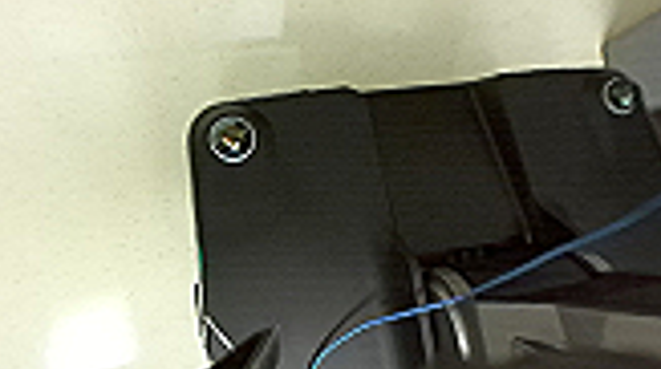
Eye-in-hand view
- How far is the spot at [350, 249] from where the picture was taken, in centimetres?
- 41.6 cm
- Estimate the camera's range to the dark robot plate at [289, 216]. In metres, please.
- 0.424 m
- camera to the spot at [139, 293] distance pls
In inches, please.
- 25.7 in
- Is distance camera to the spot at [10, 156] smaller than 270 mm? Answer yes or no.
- no
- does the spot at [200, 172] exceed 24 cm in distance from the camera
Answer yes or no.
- yes
